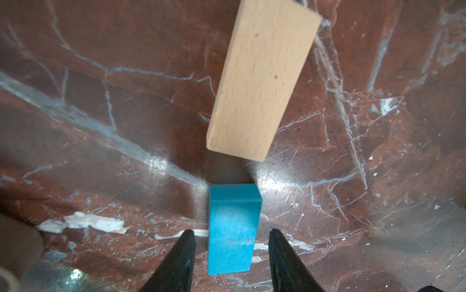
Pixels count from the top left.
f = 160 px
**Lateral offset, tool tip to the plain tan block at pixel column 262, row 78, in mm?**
Close to 12 millimetres to the right.

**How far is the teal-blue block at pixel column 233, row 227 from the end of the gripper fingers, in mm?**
I'd put it at 6 millimetres.

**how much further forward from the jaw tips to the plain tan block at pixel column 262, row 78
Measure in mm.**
About 7 millimetres along the axis.

